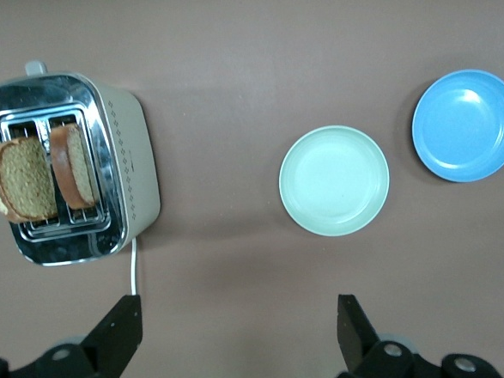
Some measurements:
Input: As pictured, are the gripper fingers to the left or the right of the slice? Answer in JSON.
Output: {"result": "right"}
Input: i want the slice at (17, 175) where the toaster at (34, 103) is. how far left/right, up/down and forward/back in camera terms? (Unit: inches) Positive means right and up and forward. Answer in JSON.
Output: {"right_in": 0.5, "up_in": 3.6, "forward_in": 0.5}
